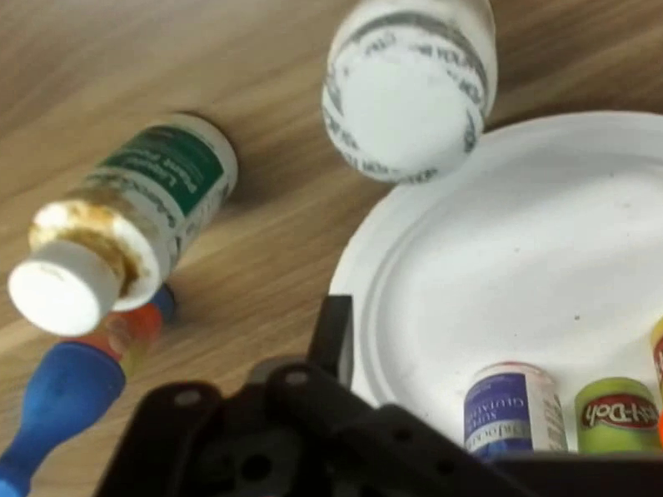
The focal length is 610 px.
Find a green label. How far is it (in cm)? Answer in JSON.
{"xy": [165, 153], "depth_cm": 21.4}
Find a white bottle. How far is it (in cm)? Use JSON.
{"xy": [113, 235], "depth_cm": 18.3}
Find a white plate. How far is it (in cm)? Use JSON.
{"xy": [610, 214], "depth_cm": 24.5}
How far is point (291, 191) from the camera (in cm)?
25.7
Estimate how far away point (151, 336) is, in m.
0.276
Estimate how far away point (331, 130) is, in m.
0.149
